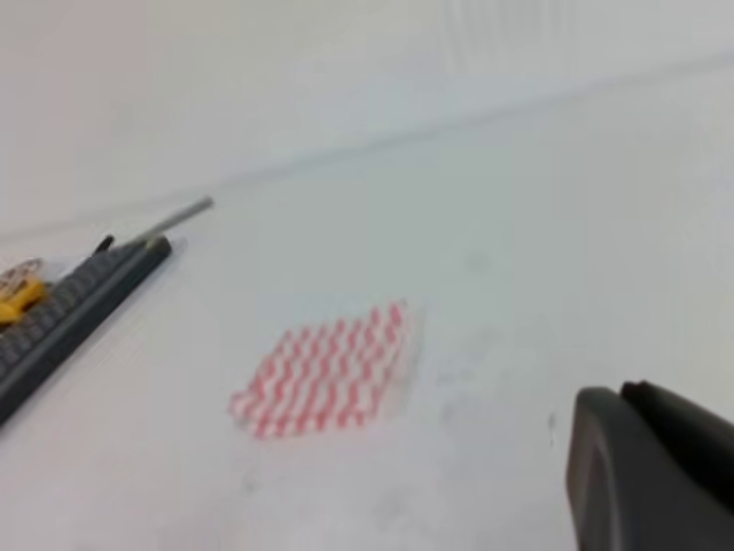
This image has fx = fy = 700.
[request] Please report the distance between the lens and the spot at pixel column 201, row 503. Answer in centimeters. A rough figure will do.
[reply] ~41 cm.
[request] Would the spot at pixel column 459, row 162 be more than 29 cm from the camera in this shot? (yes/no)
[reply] Yes.
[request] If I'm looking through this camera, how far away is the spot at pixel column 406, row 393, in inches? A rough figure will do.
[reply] ~17 in.
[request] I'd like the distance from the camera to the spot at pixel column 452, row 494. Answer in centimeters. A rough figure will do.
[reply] ~35 cm.
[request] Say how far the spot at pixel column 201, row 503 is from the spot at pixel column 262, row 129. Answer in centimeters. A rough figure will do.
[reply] ~50 cm.
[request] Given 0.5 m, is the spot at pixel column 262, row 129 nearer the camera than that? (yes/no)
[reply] No.
